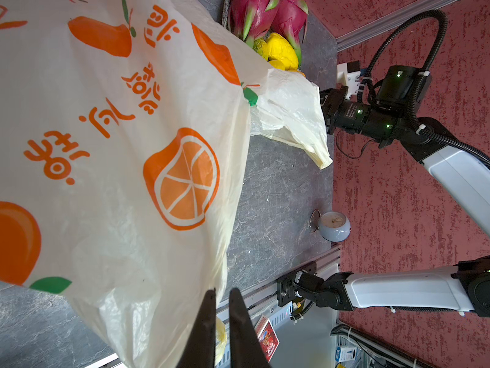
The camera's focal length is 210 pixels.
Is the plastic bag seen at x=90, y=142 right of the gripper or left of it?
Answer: left
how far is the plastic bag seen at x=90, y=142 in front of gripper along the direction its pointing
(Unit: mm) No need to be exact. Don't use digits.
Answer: seventy-one millimetres
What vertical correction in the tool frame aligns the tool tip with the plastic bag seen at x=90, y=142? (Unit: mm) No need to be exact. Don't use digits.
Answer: up: forty-eight millimetres
